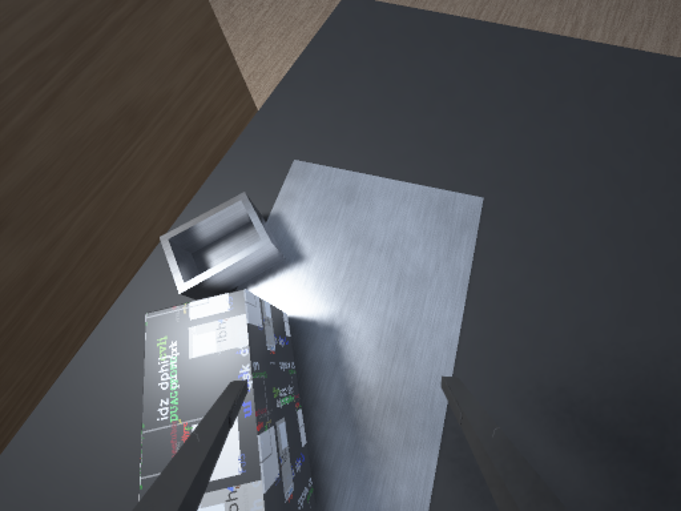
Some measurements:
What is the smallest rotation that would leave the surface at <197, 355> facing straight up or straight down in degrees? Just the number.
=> 0
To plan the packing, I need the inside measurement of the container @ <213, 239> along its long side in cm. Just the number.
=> 7.3
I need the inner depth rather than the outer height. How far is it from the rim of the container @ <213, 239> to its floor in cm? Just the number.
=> 3.6
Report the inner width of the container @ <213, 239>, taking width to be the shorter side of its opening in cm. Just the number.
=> 4.8
